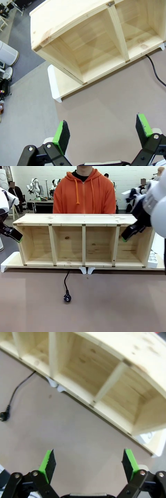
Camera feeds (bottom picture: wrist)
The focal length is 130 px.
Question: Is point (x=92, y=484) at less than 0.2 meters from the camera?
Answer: No

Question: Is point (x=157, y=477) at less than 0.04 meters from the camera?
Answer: No

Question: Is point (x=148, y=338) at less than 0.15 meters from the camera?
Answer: No

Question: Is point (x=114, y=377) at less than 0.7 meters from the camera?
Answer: Yes

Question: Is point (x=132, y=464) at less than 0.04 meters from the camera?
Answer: No

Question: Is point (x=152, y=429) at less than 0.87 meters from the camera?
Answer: Yes

